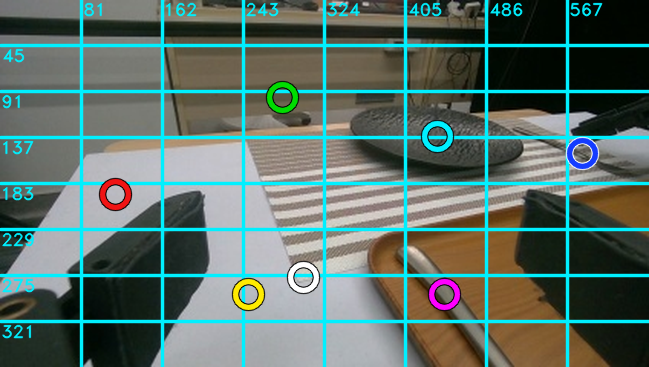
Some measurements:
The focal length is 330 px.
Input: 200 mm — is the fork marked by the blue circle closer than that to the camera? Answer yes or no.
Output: no
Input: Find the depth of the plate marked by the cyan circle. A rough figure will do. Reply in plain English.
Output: Depth: 437 mm.
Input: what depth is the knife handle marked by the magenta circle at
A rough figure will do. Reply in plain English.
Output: Depth: 196 mm.
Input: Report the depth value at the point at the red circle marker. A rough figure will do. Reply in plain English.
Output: The depth is 295 mm.
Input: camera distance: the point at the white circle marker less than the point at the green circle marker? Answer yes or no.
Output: yes
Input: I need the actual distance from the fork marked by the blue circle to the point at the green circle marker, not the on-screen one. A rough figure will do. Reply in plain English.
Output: Around 1213 mm, point to point.
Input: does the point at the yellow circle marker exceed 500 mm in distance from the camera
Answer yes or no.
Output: no
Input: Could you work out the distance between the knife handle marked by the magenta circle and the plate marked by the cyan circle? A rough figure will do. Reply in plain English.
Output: Estimated: 283 mm.
